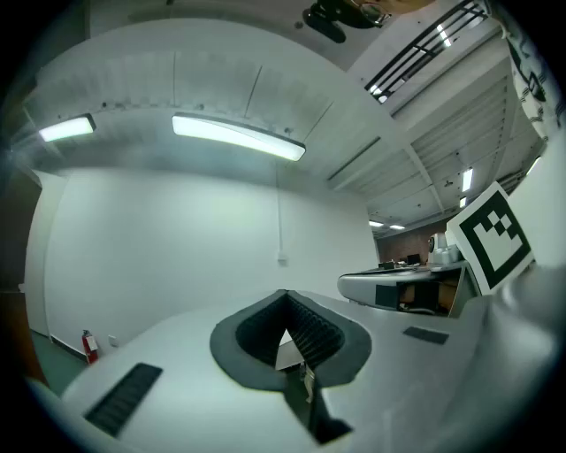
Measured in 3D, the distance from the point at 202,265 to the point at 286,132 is 159 cm.
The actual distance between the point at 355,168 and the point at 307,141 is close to 83 cm.
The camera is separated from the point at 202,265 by 103 cm.
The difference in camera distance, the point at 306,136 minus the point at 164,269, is 47 cm.
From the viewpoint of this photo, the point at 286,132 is 129 cm away.
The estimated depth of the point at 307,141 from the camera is 142 cm.
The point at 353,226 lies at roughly 207 cm from the camera.
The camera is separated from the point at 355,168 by 171 cm.
